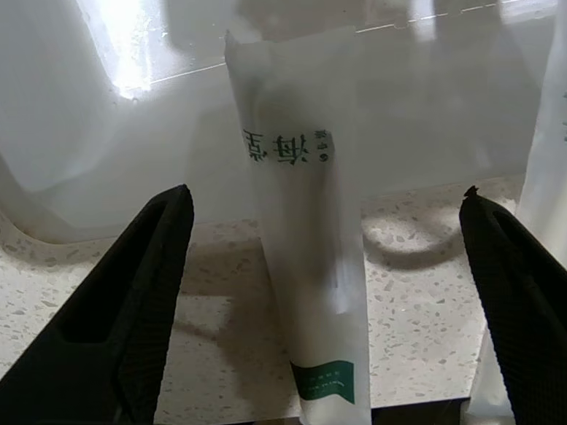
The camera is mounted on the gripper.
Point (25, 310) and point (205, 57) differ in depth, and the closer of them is point (25, 310).
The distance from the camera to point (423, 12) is 24 cm.
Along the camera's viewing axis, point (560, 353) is 8 cm out.
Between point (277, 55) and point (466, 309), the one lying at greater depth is point (466, 309).
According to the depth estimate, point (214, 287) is 18 cm from the camera.
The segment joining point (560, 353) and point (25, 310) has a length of 18 cm.
